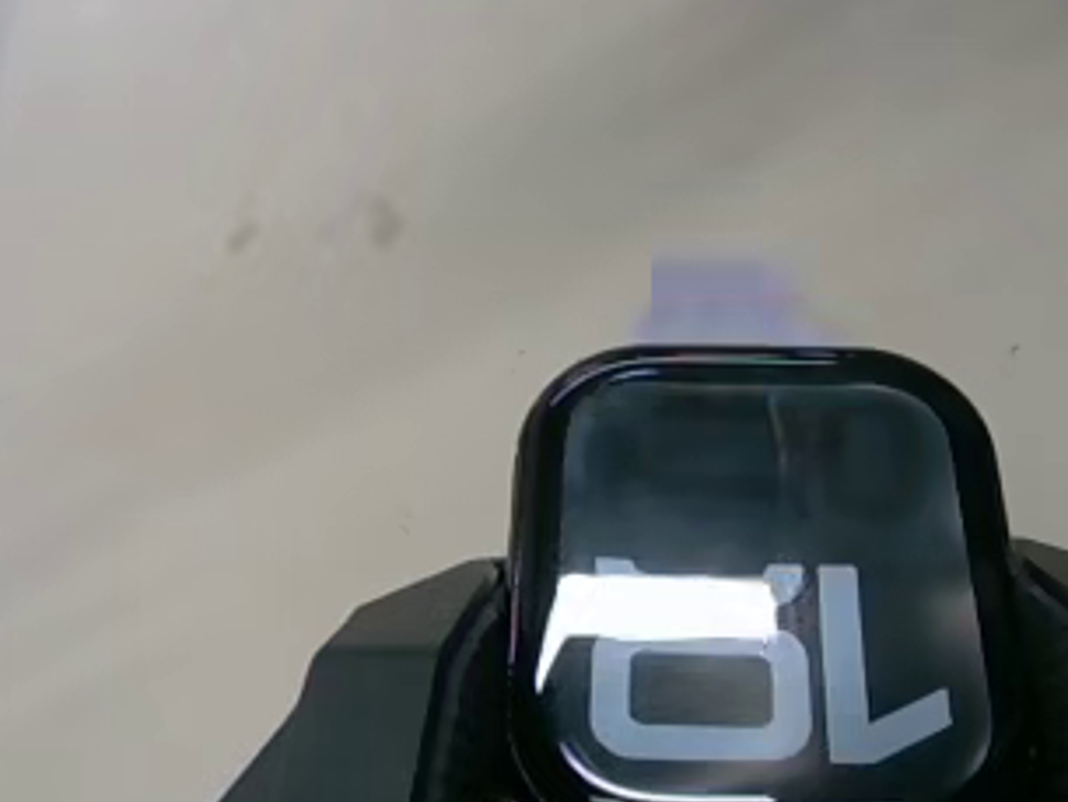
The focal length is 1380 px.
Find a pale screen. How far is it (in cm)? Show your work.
Location: (768, 611)
Endpoints: (548, 591), (972, 599)
Apparent size = √((972 − 548)² + (599 − 591)²) = 424 px
Actual size ≈ 2.7 cm
Depth = focal length × actual size ÷ apparent size = 1380 × 2.7 ÷ 424 = 8.8 cm
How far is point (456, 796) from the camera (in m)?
0.077
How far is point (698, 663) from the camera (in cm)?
8.6
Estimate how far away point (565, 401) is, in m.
0.101
